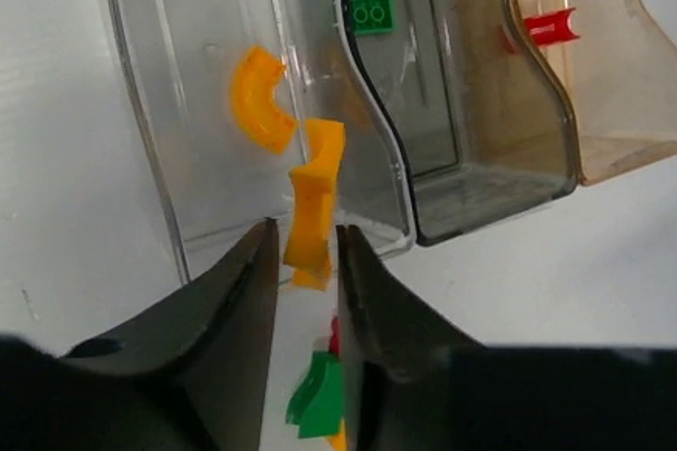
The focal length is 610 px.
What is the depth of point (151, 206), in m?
0.23
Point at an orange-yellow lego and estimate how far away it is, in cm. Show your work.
Location: (267, 124)
Edge pixels: (249, 48), (271, 151)
Size in pixels = sqrt((271 - 249)**2 + (151 - 48)**2) = 105 px
Physical size ~ 4.2 cm
Depth = focal length * physical size / size in pixels = 610 * 4.2 / 105 = 24.4 cm
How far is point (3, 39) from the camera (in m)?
0.21
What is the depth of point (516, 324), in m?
0.32
